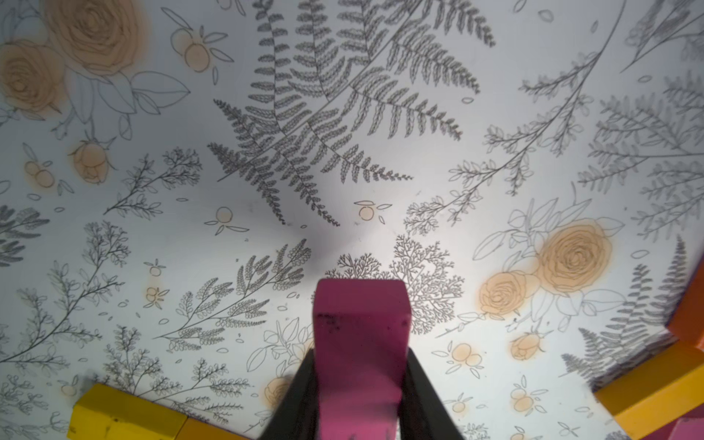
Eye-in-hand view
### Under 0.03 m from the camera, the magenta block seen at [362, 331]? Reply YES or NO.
NO

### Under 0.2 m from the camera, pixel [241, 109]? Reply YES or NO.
YES

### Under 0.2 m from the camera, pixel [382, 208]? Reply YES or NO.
YES

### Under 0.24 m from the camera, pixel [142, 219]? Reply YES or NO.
YES

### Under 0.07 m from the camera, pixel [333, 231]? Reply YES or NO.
NO

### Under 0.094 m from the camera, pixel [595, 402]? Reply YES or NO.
NO

